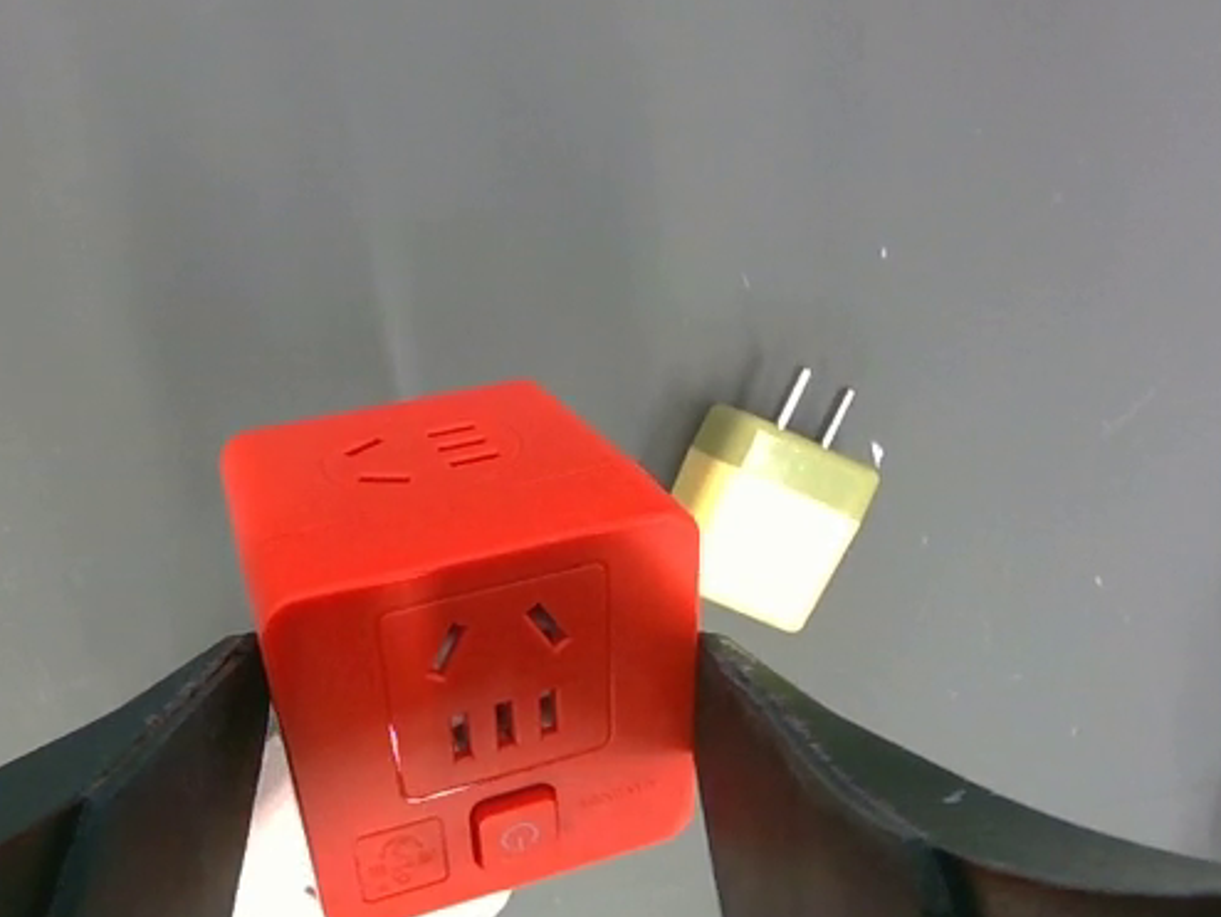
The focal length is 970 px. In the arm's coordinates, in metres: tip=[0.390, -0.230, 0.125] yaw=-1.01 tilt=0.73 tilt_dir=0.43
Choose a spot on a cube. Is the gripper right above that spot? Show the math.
Cube: pixel (470, 646)
Spot straight below the gripper: (476, 659)
Error right in the image ≈ -0.004 m
Error up in the image ≈ 0.009 m
Image right, in the arm's axes = (cos(yaw), sin(yaw)) = (cos(-1.01), sin(-1.01)) = (0.532, -0.847)
Image up, in the arm's axes = (-sin(yaw), cos(yaw)) = (0.847, 0.532)
Move = error right × image right + error up × image up = -0.004 × (0.532, -0.847) + 0.009 × (0.847, 0.532) = (0.005, 0.008) m
Target = tip + move = (0.390, -0.230) + (0.005, 0.008) = (0.395, -0.222) m
Distance to move = √(0.005² + 0.008²) = 0.009 m
Lined up (within 0.02 m)? 0.009 < 0.02, so yes
